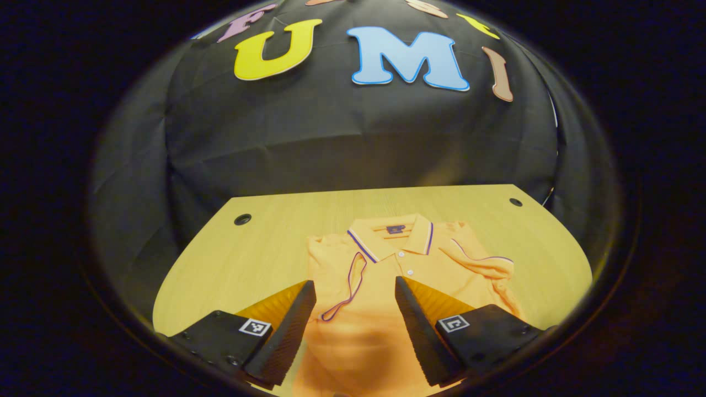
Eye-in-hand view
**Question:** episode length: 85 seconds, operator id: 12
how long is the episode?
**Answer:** the episode is 85 seconds long.

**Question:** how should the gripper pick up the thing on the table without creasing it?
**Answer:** pinch it gently by the edges and lift slowly so the fabric doesn't bunch up.

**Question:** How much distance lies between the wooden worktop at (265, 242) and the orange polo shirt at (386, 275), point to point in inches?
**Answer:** The direct distance between the wooden worktop at (265, 242) and the orange polo shirt at (386, 275) works out to 10.8 inches.

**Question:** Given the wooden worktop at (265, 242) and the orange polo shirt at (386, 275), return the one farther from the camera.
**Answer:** Of the wooden worktop at (265, 242) and the orange polo shirt at (386, 275), the more remote from the camera is the wooden worktop.

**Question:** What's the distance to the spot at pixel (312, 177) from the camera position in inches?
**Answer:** In this image, the depth of the spot at pixel (312, 177) is roughly 21.5 inches.

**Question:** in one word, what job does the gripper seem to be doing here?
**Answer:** folding

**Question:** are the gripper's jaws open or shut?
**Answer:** open, with a gap between them

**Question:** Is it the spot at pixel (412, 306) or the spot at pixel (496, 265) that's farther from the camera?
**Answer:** Measured from the camera, the farther of the spot at pixel (412, 306) and the spot at pixel (496, 265) is the spot at pixel (496, 265).

